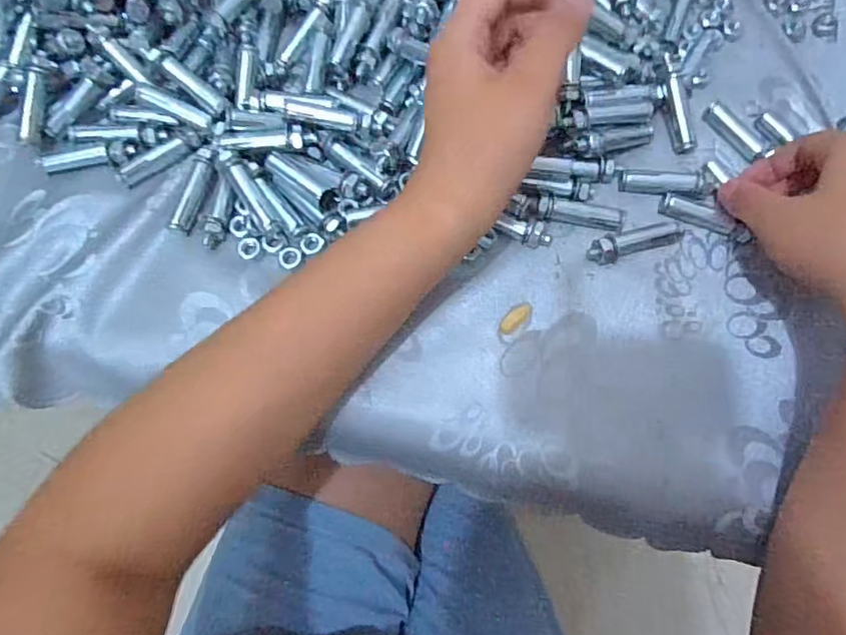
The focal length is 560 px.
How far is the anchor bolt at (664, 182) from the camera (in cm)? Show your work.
Edges: (617, 183), (712, 186)
Physical span ~ 5.4 cm
Span in pixels = sqrt((712 - 617)**2 + (186 - 183)**2) = 95 px
Depth = focal length * physical span / span in pixels = 560 * 5.4 / 95 = 31.8 cm
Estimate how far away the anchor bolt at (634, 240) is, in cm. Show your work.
Edges: (586, 257), (680, 226)
Physical span ~ 5.5 cm
Span in pixels = sqrt((680 - 586)**2 + (257 - 226)**2) = 99 px
Depth = focal length * physical span / span in pixels = 560 * 5.5 / 99 = 31.1 cm
